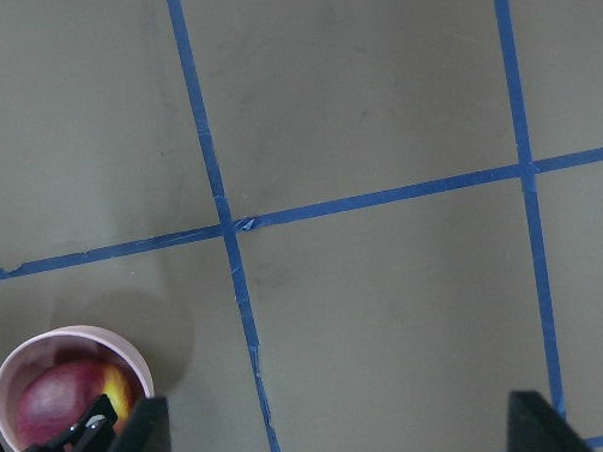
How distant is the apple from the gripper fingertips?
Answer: 325 mm.
